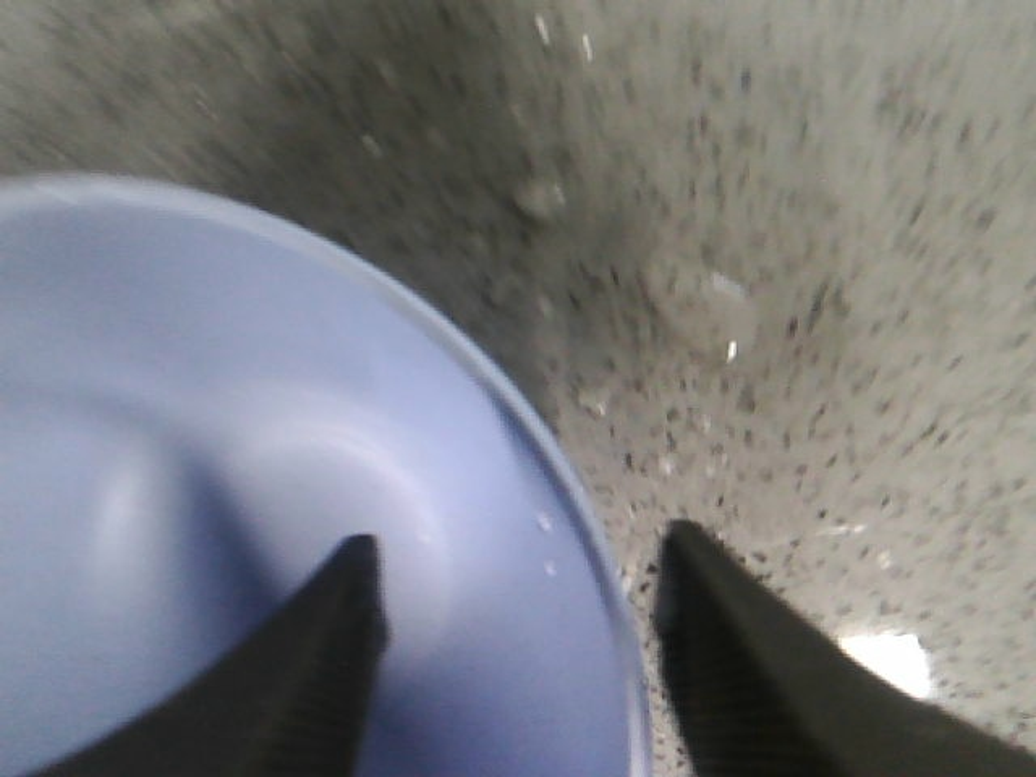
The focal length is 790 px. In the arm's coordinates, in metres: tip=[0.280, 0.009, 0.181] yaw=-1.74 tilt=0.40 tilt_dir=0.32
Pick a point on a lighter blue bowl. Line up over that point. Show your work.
Lighter blue bowl: at (229, 397)
Going straight down, the gripper lands at: (534, 578)
Error right in the image ≈ -0.072 m
Error up in the image ≈ 0.027 m
Image right, in the arm's axes = (cos(yaw), sin(yaw)) = (cos(-1.74), sin(-1.74)) = (-0.168, -0.986)
Image up, in the arm's axes = (-sin(yaw), cos(yaw)) = (0.986, -0.168)
Move = error right * image right + error up * image up = -0.072 * (-0.168, -0.986) + 0.027 * (0.986, -0.168) = (0.039, 0.066) m
Target = tip + move = (0.280, 0.009) + (0.039, 0.066) = (0.319, 0.075) m
Length of the move = sqrt(0.039^2 + 0.066^2) = 0.077 m
Lined up before the move (within 0.02 m)? 0.077 >= 0.02, so no
